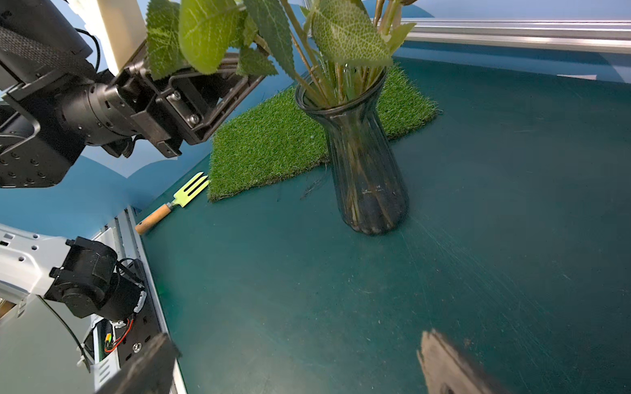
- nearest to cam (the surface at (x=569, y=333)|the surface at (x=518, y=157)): The surface at (x=569, y=333)
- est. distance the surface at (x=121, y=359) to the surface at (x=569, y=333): 58 cm
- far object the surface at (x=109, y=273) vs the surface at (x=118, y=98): The surface at (x=109, y=273)
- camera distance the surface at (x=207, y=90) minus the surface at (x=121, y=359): -19 cm
